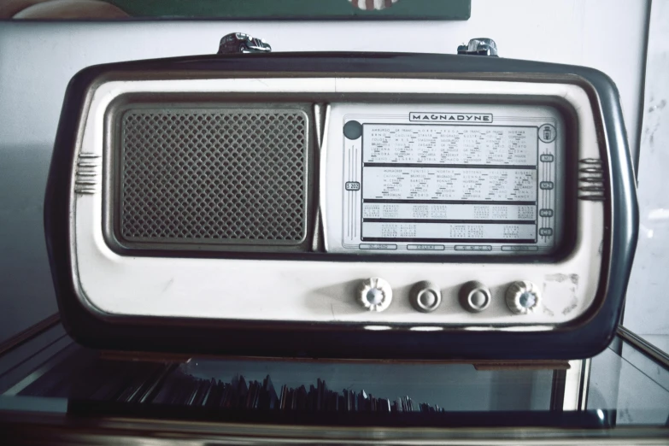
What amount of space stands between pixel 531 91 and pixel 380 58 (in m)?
0.17

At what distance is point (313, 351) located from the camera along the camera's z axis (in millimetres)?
479

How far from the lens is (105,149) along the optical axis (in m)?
0.48

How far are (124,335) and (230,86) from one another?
299 millimetres

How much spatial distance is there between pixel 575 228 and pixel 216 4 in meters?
0.70

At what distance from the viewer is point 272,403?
1.51 ft

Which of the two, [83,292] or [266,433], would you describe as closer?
[266,433]

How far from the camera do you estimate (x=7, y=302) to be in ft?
2.78

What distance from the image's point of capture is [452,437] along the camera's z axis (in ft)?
1.24

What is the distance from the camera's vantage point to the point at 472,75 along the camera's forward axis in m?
0.47

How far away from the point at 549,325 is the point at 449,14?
57cm

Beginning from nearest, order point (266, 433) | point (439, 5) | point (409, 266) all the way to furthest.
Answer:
point (266, 433)
point (409, 266)
point (439, 5)

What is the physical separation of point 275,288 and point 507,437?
263 millimetres

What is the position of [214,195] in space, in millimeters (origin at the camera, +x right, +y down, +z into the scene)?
(-136, -31, 487)

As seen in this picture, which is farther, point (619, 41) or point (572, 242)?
point (619, 41)

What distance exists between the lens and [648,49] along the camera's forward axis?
2.53ft

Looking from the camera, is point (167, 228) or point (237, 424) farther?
point (167, 228)

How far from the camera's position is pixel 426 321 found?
1.55 ft

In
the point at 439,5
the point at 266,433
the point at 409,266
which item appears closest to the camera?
the point at 266,433

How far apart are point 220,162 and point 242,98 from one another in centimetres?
8

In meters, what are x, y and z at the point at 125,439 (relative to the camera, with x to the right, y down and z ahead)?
(-0.18, 0.19, 0.38)

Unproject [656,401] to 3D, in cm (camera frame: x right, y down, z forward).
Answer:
(35, 19, 47)

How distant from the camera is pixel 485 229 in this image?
49 cm
